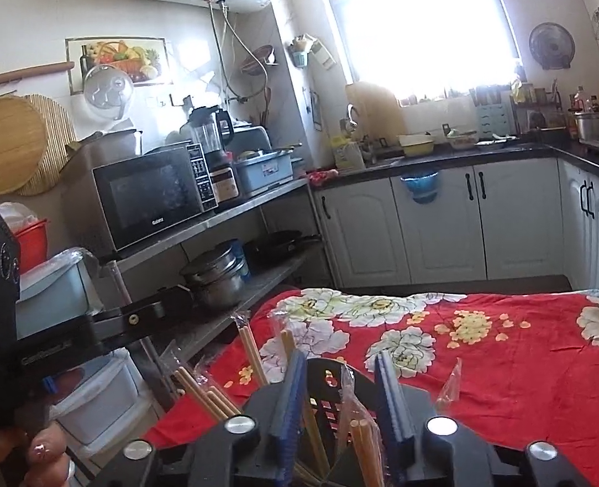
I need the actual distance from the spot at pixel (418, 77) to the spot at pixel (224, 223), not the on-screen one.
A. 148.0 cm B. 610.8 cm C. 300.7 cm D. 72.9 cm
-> A
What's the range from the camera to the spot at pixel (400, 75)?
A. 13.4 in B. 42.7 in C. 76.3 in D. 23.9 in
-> C
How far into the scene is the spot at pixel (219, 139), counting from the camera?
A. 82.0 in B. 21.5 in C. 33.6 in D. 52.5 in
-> D
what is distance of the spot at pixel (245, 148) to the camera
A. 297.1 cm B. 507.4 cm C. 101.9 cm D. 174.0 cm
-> D
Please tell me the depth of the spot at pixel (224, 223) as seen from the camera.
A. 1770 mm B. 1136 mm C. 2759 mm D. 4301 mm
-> A
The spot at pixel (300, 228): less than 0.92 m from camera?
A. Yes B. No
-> B
